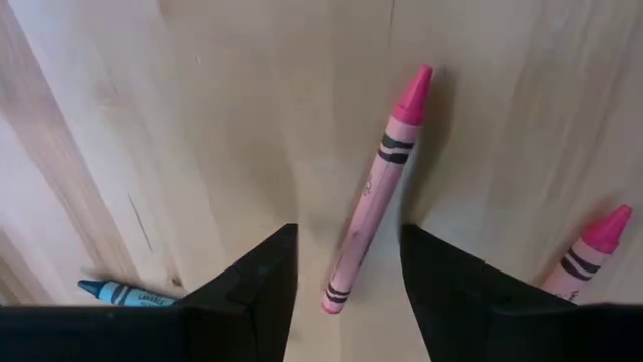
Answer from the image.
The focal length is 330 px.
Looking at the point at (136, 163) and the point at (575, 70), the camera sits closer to the point at (575, 70).
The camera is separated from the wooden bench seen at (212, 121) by 87 mm.
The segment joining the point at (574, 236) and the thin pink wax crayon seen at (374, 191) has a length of 58 mm.
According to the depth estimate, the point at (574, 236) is 90 mm from the camera.
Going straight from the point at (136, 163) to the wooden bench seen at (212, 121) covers 31 mm.
